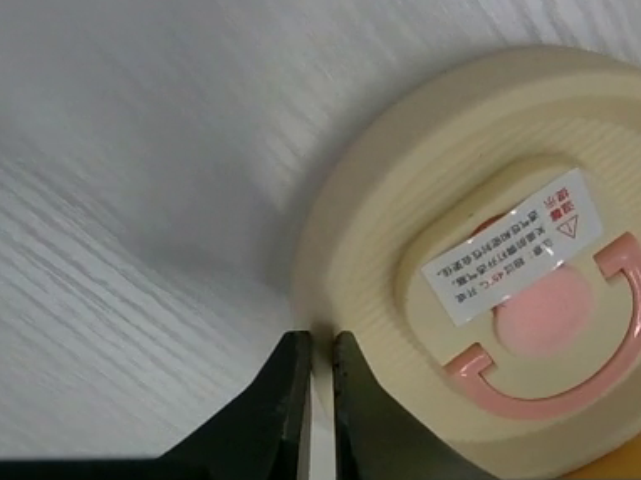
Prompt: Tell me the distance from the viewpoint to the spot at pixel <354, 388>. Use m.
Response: 0.105 metres

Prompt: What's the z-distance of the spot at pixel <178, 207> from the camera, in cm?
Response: 14.4 centimetres

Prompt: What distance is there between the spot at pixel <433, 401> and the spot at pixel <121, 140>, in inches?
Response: 3.9 inches

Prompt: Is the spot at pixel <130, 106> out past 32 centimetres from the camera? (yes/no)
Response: no

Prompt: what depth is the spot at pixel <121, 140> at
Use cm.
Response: 13.5 centimetres

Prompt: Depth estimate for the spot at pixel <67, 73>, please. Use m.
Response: 0.127 metres

